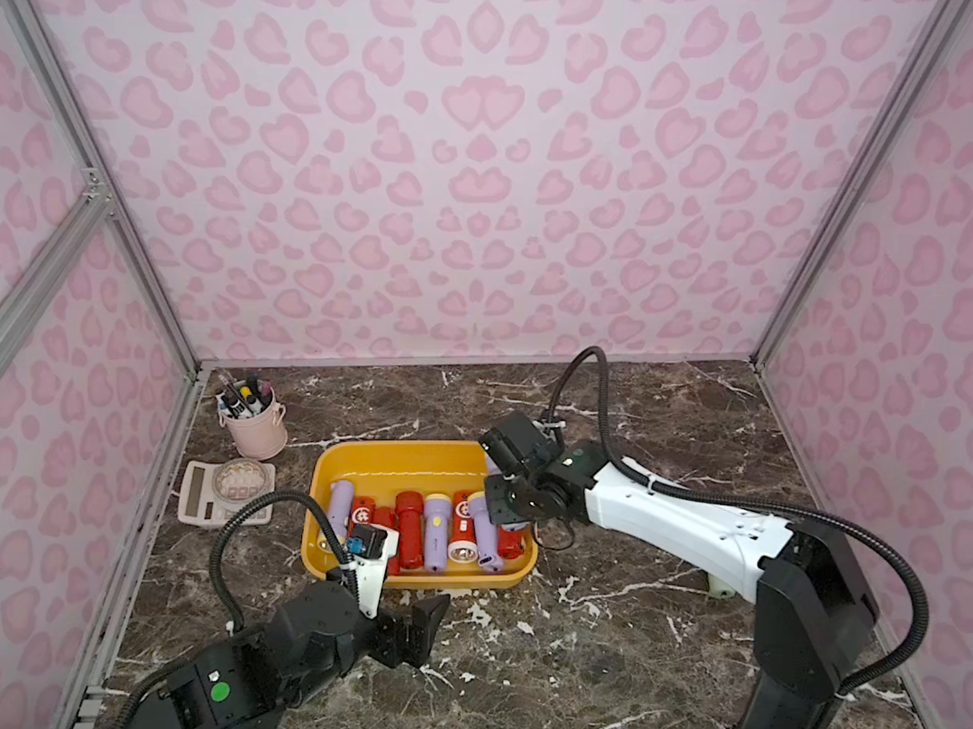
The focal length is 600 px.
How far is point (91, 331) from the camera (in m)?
0.959
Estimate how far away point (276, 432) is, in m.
1.053
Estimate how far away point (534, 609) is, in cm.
90.2
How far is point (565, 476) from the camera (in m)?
0.612
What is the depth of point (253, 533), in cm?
98.6
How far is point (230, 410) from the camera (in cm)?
100.5
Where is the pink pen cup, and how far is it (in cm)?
(259, 436), 105.5 cm
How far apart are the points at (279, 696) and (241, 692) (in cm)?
3.4
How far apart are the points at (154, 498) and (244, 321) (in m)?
0.377
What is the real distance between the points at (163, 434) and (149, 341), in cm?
18.5
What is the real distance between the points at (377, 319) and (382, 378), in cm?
11.9
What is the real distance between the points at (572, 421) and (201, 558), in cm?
69.0
